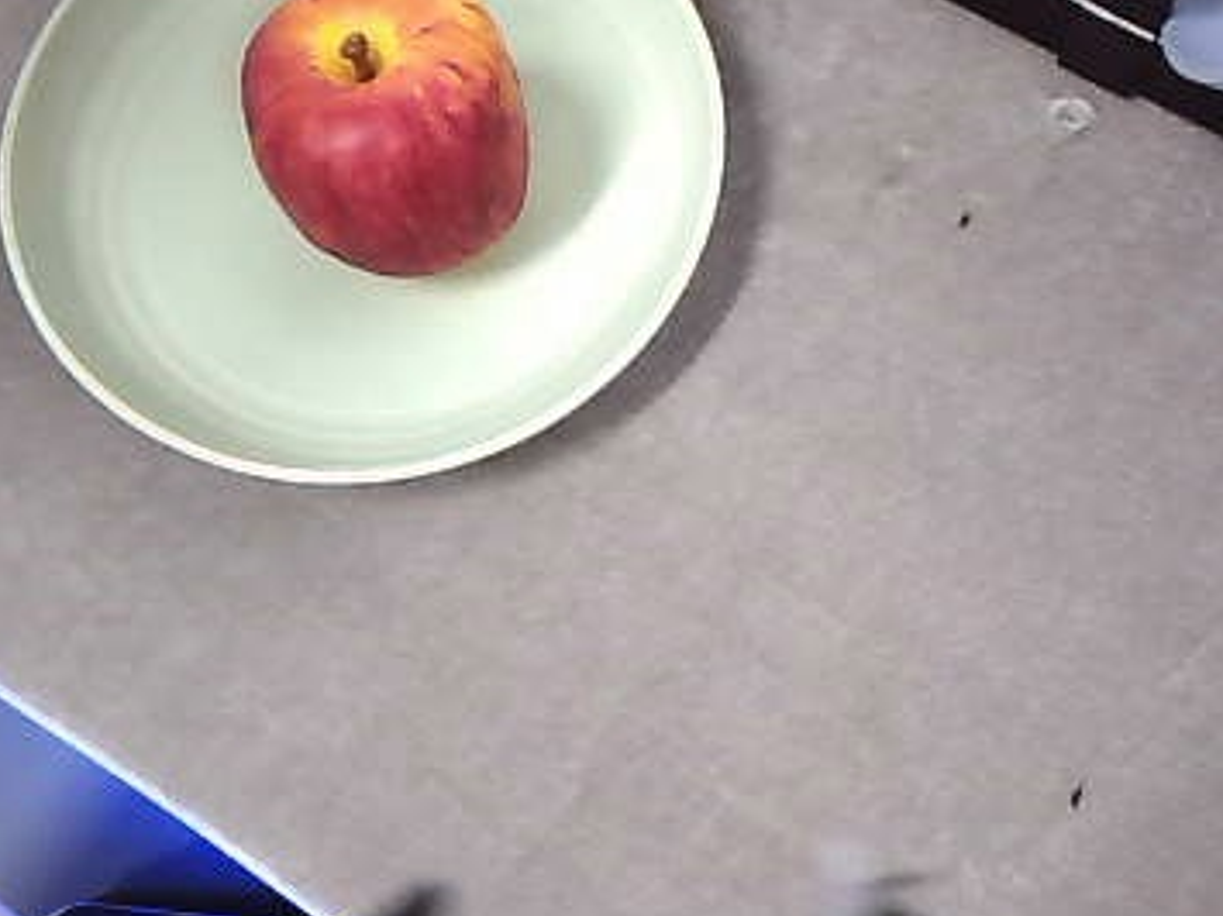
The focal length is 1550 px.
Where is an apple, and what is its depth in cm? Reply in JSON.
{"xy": [387, 115], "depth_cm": 37.3}
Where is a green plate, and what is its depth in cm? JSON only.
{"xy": [263, 356], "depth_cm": 42.9}
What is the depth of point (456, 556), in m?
0.42
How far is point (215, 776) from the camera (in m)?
0.40
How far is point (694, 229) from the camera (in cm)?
41.8
